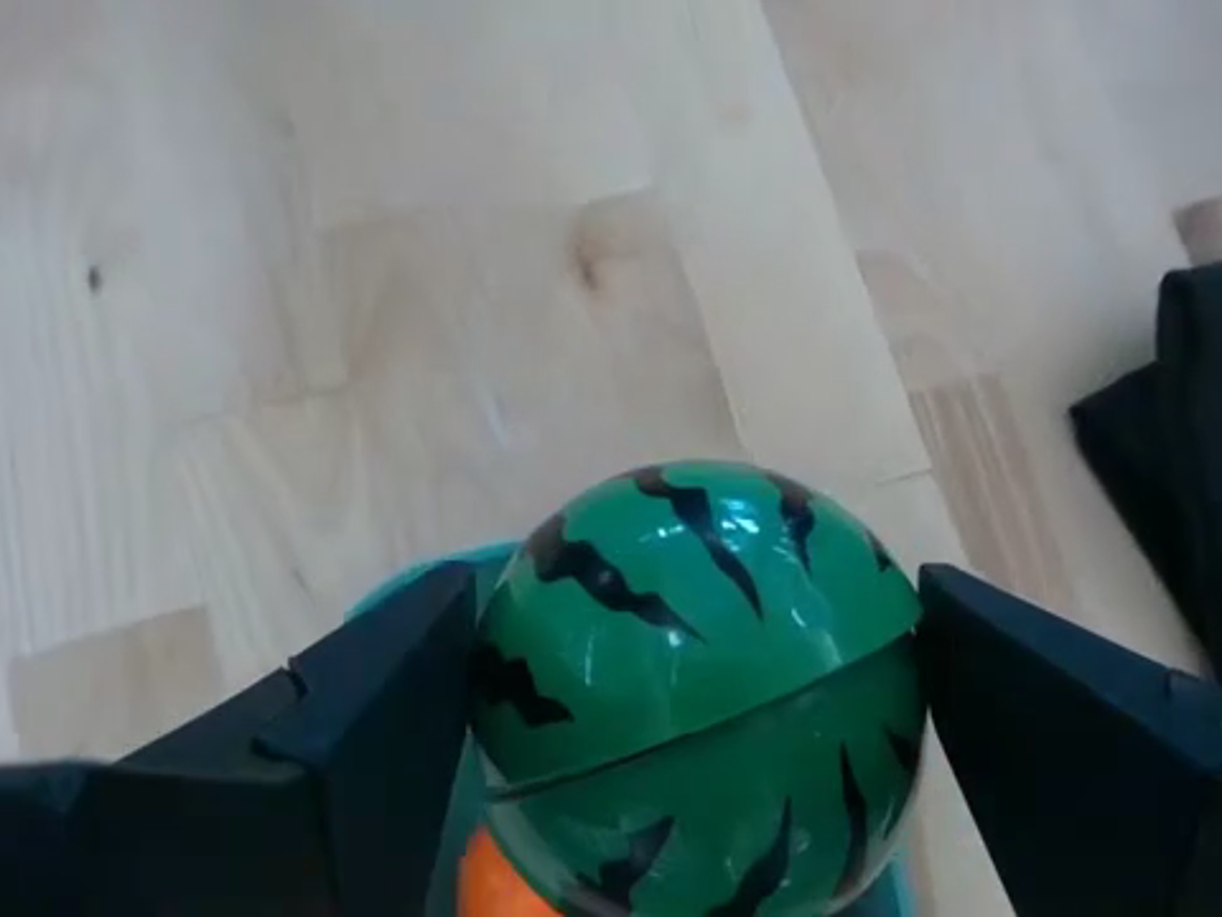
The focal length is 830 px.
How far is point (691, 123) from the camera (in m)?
0.217
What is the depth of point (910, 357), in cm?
20.8
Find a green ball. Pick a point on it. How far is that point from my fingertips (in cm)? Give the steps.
Where the fingertips would meet: pixel (712, 612), depth ~ 11.0 cm
Green ball: pixel (698, 701), depth ~ 7.8 cm
Forward = object depth - fingertip depth = 7.8 - 11.0 = -3.2 cm
Right of the fingertips ~ -0.4 cm
Down from the fingertips ~ 0.3 cm
Total distance = sqrt(forward**2 + right**2 + down**2) = sqrt((-3.2)**2 + (-0.4)**2 + 0.3**2) = 3.2 cm
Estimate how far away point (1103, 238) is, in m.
0.217
